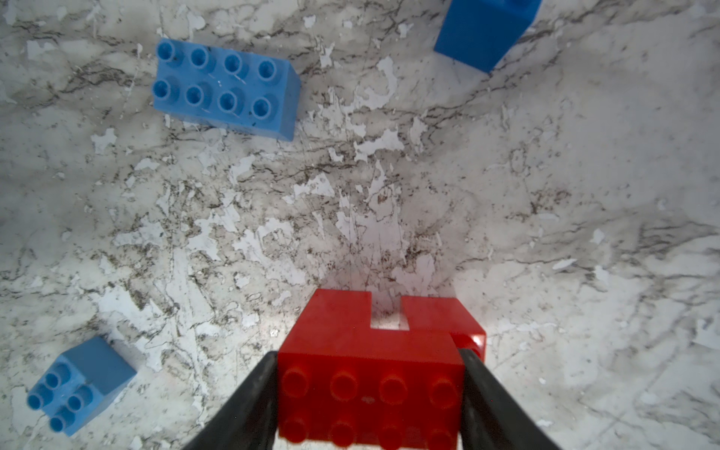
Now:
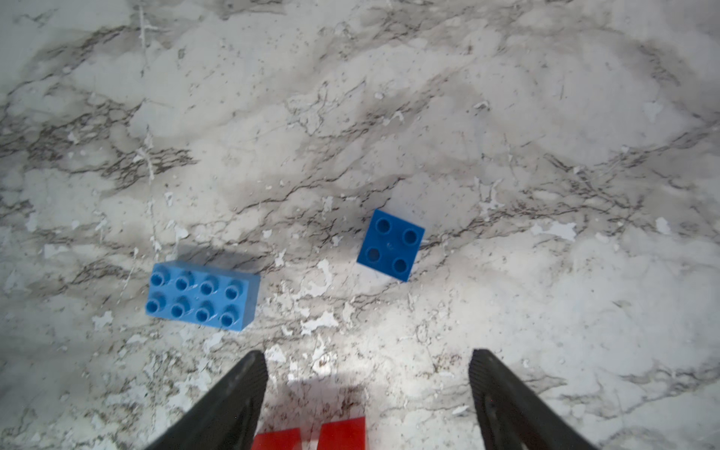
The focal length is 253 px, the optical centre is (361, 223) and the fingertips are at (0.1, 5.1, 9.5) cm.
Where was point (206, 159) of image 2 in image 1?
out of view
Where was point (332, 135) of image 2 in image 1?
out of view
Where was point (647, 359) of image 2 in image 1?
out of view
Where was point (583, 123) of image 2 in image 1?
out of view
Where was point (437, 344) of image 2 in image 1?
[538, 176]
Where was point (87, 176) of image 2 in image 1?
out of view
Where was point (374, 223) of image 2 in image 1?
out of view
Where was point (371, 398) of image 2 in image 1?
[445, 246]
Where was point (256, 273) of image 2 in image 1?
[295, 74]
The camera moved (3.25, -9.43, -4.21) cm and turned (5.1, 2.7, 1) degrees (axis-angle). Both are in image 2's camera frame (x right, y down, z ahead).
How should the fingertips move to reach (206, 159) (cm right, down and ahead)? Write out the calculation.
Match in image 1: out of view, so can't triangulate
Depth by eye ≈ 18.4 cm
Right of the camera ≈ -11.4 cm
Down from the camera ≈ -4.3 cm
From the fingertips = (right, down, depth) - fingertips = (-11.4, -4.3, 18.4) - (0.1, 5.1, 9.5) = (-11.5, -9.4, 8.9) cm
Between the fingers? no
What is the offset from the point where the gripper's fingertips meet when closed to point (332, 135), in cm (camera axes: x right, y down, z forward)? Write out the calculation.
Match in image 1: out of view, so can't triangulate
Depth by eye ≈ 18.4 cm
Right of the camera ≈ -2.1 cm
Down from the camera ≈ -6.0 cm
From the fingertips = (right, down, depth) - fingertips = (-2.1, -6.0, 18.4) - (0.1, 5.1, 9.5) = (-2.2, -11.1, 8.9) cm
Between the fingers? no
